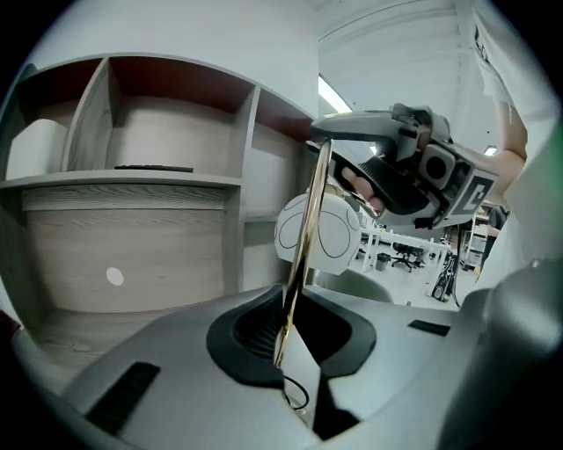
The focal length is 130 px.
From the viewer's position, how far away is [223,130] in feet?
0.985

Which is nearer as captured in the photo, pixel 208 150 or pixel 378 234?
pixel 208 150

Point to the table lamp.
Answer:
[339,238]

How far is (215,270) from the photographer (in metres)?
0.353

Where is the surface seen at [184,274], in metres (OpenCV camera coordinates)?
(-0.267, 0.141, 0.296)

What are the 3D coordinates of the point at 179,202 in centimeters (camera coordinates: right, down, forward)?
(-24.7, -4.8, 26.6)

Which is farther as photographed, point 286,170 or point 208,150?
point 286,170

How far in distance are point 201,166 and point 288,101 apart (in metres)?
0.268

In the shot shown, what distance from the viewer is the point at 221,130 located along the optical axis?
298mm

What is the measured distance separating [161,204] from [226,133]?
0.817 ft

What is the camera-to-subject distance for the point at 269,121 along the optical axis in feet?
1.114

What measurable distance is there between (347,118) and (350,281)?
0.467 meters

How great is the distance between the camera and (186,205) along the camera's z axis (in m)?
0.278

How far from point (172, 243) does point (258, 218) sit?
228mm

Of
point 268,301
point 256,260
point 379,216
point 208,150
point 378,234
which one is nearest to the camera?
point 268,301

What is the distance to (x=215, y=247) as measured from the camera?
0.344 m

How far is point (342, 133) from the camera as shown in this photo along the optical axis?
9.9cm

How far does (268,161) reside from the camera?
0.399 meters
